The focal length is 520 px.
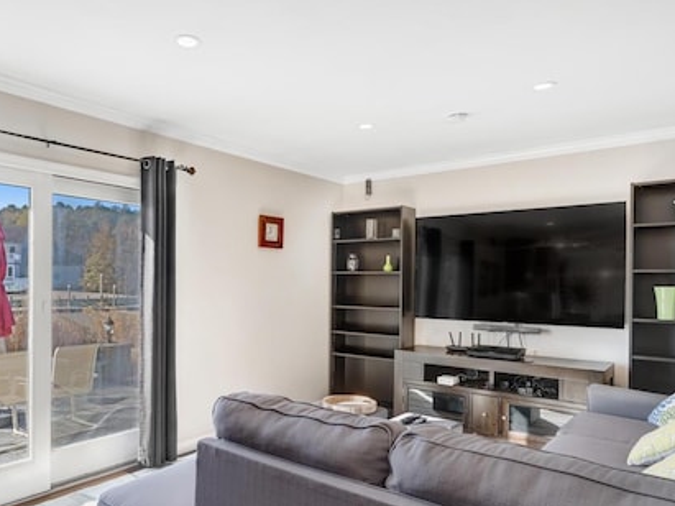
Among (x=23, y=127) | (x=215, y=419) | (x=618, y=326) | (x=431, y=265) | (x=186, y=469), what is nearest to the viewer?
(x=215, y=419)

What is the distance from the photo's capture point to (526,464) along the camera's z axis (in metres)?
1.17

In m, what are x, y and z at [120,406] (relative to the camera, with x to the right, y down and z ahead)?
(-1.51, 1.07, 3.43)

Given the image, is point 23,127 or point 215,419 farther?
point 23,127

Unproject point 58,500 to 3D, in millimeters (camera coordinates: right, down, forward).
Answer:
(-1634, 1445, 2813)

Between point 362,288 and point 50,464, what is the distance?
3.42 meters

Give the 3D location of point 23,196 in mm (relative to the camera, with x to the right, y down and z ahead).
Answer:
(-1839, -334, 2910)

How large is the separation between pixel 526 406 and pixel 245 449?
313 cm

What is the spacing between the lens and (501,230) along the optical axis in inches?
181

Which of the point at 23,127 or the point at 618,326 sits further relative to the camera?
the point at 618,326

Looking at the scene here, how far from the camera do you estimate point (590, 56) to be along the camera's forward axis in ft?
9.25

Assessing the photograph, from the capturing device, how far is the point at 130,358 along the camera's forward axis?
3488 mm

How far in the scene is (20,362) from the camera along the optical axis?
287 cm

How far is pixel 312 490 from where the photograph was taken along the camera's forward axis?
1.29m

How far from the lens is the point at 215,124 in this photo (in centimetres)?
373

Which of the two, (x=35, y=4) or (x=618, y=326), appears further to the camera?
(x=618, y=326)

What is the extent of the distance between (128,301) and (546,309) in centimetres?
324

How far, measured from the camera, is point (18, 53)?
253 cm

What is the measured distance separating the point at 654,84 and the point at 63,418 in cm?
404

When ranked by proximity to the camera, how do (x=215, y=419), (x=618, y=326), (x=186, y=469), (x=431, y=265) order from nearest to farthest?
(x=215, y=419)
(x=186, y=469)
(x=618, y=326)
(x=431, y=265)

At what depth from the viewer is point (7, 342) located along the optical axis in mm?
2819

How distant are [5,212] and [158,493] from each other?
196 cm

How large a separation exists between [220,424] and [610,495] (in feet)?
3.38
